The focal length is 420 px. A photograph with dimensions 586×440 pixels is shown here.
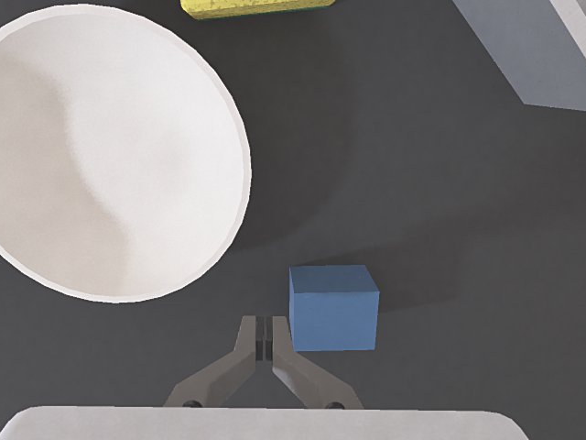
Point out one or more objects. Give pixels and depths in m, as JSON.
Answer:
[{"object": "block", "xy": [332, 308], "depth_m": 0.185}, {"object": "bowl", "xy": [98, 153], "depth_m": 0.177}]

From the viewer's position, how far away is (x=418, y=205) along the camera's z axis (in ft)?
0.659

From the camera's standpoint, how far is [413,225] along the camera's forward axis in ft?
0.669

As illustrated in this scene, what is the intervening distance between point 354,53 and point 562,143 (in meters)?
0.103

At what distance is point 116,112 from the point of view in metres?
0.172

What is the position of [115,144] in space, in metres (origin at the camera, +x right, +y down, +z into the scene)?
(-0.077, -0.033, 0.176)

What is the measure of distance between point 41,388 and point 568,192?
0.933ft

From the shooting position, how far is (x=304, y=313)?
0.184 m

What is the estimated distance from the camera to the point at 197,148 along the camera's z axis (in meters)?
0.178

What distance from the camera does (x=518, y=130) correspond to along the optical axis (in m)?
0.193

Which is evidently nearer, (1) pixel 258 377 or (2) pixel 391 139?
(2) pixel 391 139

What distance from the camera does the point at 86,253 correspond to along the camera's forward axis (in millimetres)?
182

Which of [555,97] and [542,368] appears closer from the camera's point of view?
[555,97]

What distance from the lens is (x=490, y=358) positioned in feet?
0.765

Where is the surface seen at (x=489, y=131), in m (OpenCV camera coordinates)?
(0.086, -0.039, 0.192)

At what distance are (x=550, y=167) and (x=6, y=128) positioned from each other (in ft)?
0.776

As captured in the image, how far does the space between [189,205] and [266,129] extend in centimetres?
4.8
